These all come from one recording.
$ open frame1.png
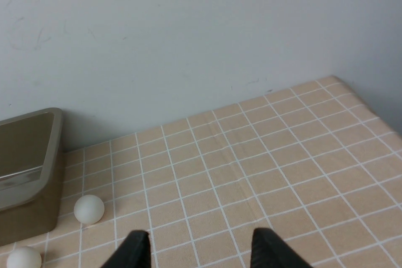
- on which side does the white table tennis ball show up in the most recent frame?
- left
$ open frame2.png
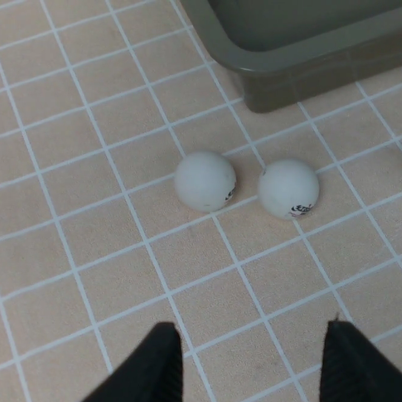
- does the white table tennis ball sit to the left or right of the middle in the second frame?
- right
